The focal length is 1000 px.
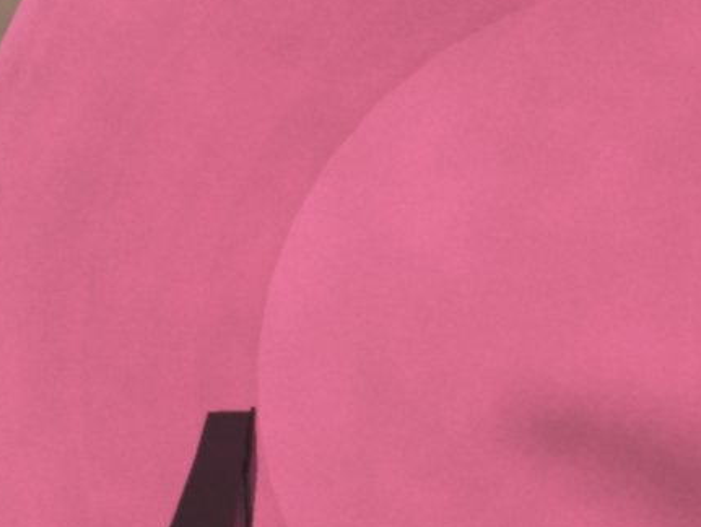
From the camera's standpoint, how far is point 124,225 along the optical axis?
0.166 metres

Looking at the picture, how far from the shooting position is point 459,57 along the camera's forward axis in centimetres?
16.1

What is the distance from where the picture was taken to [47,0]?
151 mm

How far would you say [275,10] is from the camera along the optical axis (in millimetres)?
156

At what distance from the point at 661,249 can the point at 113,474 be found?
0.332 feet

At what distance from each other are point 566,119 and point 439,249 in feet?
0.097

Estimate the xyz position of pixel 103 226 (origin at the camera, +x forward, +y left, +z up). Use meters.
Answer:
(0.166, 0.041, 0.006)

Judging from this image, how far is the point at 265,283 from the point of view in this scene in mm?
174

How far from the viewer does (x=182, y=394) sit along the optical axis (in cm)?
17.7

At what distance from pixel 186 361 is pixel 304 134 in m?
0.045

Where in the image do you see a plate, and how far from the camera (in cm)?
(407, 225), 16.9 cm

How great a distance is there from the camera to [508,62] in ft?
0.525

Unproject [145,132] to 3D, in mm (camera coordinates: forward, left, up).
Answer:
(161, 33, 21)

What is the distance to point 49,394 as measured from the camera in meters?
0.172
